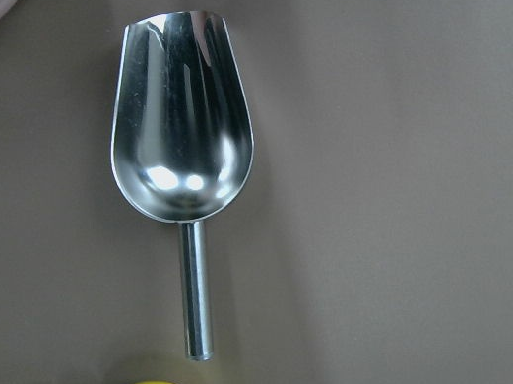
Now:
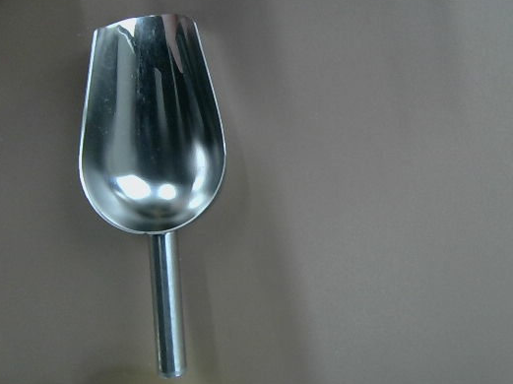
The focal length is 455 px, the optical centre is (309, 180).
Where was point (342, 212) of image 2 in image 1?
[362, 203]
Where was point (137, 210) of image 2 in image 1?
[166, 200]
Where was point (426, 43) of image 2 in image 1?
[446, 39]
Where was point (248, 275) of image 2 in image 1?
[271, 264]
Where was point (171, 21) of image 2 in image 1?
[200, 17]
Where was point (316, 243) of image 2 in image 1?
[337, 233]
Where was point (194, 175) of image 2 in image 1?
[220, 167]
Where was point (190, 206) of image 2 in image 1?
[217, 196]
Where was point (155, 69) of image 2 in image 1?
[182, 64]
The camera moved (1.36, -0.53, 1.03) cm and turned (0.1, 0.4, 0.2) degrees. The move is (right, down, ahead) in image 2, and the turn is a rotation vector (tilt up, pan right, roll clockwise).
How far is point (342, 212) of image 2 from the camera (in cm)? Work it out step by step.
Same point in image 1: (362, 203)
Lens distortion: small
Without the rotation = (362, 203) rotated by (-0.1, -0.4, -0.2) degrees = (359, 204)
Parallax in x = 359 - 342 = 17 px
Pixels from centre = 359 - 309 = 50 px
Depth = (focal length × move right - pixels from centre × move ahead) / parallax = (455 × 1.36 - 50 × 1.03) / 17 = (618.8 - 51.5) / 17 = 567.3 / 17 = 33.4 cm
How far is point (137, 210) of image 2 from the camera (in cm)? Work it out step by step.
Same point in image 1: (166, 200)
Lens distortion: small
Without the rotation = (166, 200) rotated by (-0.1, -0.4, -0.2) degrees = (163, 201)
Parallax in x = 163 - 137 = 26 px
Pixels from centre = 163 - 309 = -146 px
Depth = (focal length × move right - pixels from centre × move ahead) / parallax = (455 × 1.36 - (-146) × 1.03) / 26 = (618.8 - (-150.38)) / 26 = 769.18 / 26 = 29.6 cm
